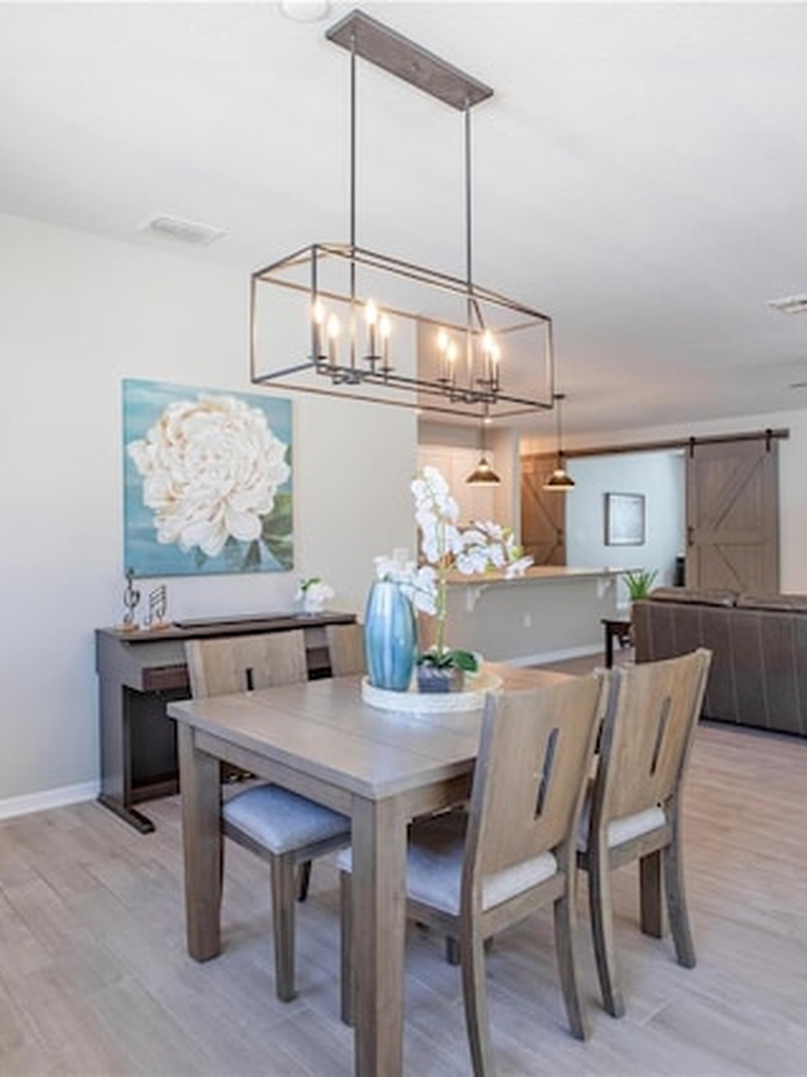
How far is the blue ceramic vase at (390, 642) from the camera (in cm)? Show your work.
Edges: (390, 578), (390, 691)
Real size ≈ 33.9 cm
Apparent size = 691 - 578 = 113 px
Focal length ≈ 810 px
Distance = focal length · real size / apparent size = 810 · 33.9 / 113 = 243.0 cm
